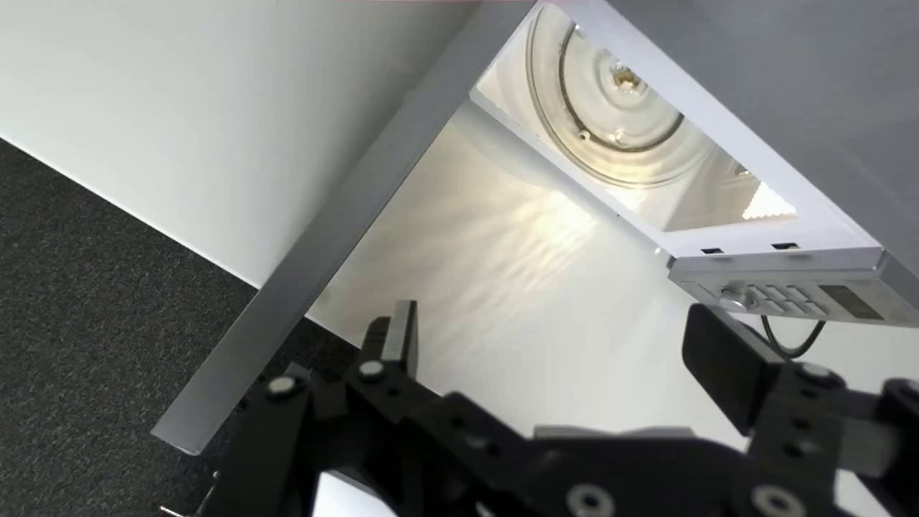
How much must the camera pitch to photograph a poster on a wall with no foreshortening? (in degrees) 74
